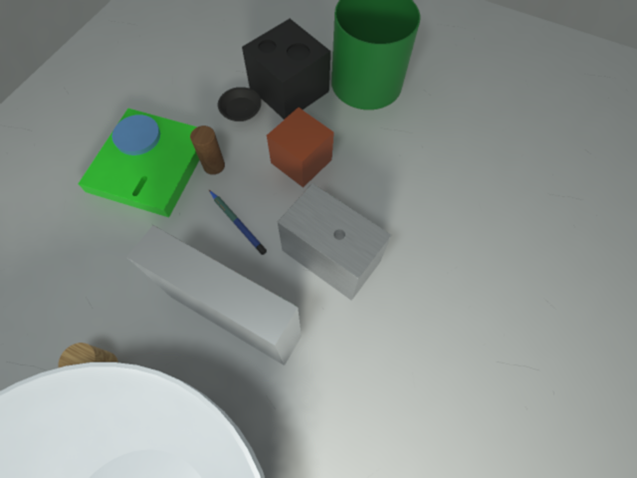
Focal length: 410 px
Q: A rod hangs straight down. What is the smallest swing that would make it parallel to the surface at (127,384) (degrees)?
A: approximately 20°
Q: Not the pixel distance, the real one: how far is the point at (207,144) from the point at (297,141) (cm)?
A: approximately 9.0 centimetres
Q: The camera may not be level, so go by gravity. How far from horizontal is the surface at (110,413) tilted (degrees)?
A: approximately 50°
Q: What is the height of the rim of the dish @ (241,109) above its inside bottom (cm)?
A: approximately 0.9 centimetres
